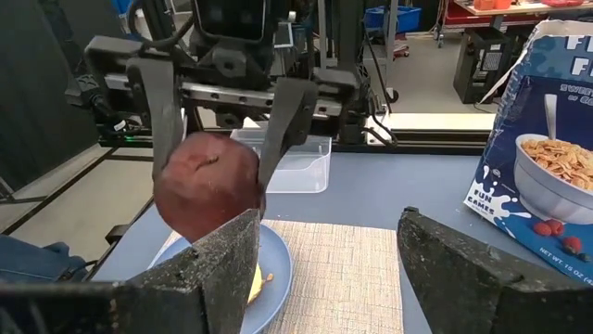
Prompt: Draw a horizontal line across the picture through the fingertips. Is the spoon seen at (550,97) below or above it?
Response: above

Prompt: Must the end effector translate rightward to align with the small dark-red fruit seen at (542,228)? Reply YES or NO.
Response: YES

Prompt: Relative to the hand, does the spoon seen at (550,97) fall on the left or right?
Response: right

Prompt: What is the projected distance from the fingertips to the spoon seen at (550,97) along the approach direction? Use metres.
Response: roughly 0.243m

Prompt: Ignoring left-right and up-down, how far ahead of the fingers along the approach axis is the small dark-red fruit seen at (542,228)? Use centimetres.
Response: roughly 22.4cm

